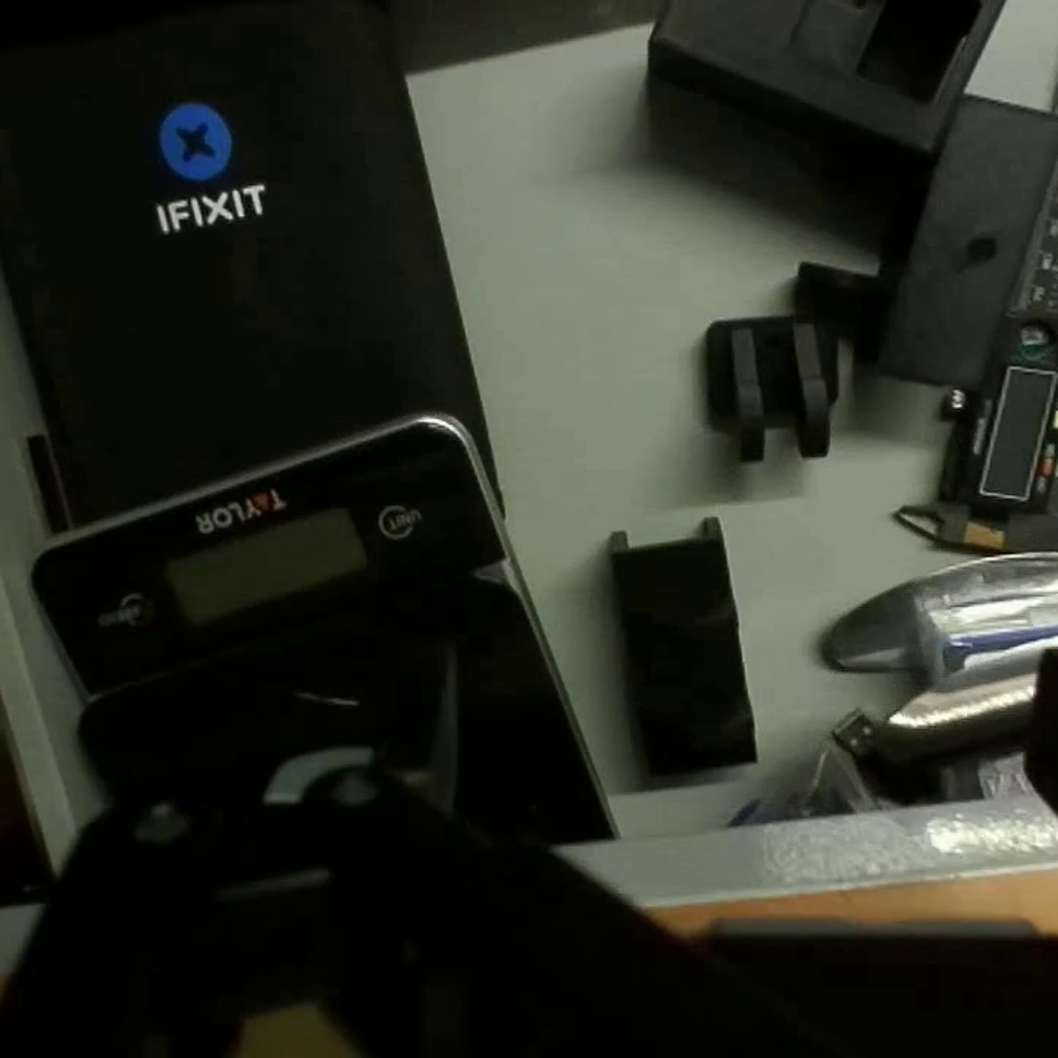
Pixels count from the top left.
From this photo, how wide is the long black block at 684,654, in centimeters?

Best guess: 4 centimeters.

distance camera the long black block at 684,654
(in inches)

It's 14 inches away.

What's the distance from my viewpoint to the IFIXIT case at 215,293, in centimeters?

About 33 centimeters from the camera.

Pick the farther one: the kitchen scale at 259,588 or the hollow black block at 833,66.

The farther one is the kitchen scale.

